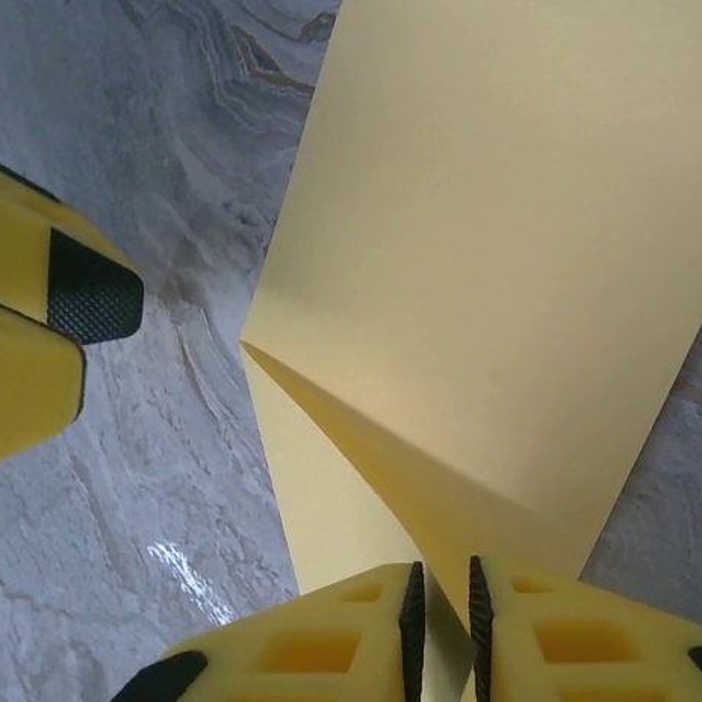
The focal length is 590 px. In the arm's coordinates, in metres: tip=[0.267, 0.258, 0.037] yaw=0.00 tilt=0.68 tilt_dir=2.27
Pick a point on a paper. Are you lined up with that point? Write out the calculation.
Paper: at (531, 180)
Going straight down, the gripper lands at: (499, 554)
Offset right in the picture ≈ 0.008 m
Offset up in the picture ≈ 0.071 m
Picture right, in the arm's axes = (cos(yaw), sin(yaw)) = (cos(0.00), sin(0.00)) = (1.000, 0.000)
Picture up, in the arm's axes = (-sin(yaw), cos(yaw)) = (0.000, 1.000)
Move = offset right × picture right + offset up × picture up = 0.008 × (1.000, 0.000) + 0.071 × (0.000, 1.000) = (0.008, 0.071) m
New position = tip + move = (0.267, 0.258) + (0.008, 0.071) = (0.275, 0.329) m
Length of the move = √(0.008² + 0.071²) = 0.071 m
Lined up (within 0.02 m)? 0.071 ≥ 0.02, so no
